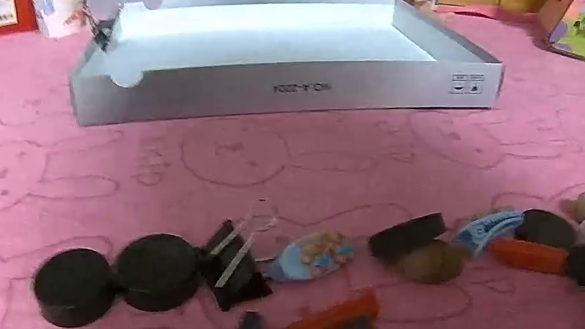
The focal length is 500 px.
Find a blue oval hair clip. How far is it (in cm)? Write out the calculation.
Location: (312, 256)
Endpoints: (301, 237), (318, 278)
Apparent span = sqrt((318 - 301)**2 + (278 - 237)**2) = 44 px
True span ~ 1.7 cm
Depth = focal length * true span / apparent span = 500 * 1.7 / 44 = 19.3 cm
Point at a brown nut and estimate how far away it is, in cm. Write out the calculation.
Location: (431, 263)
Endpoints: (404, 279), (464, 250)
Apparent span = sqrt((464 - 404)**2 + (279 - 250)**2) = 67 px
True span ~ 2.8 cm
Depth = focal length * true span / apparent span = 500 * 2.8 / 67 = 20.9 cm
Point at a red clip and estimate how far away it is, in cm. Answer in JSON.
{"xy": [320, 324], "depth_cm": 17.0}
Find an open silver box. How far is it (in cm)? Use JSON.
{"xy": [283, 93], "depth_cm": 31.6}
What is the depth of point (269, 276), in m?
0.197
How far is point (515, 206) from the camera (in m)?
0.255
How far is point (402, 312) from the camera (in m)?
0.188
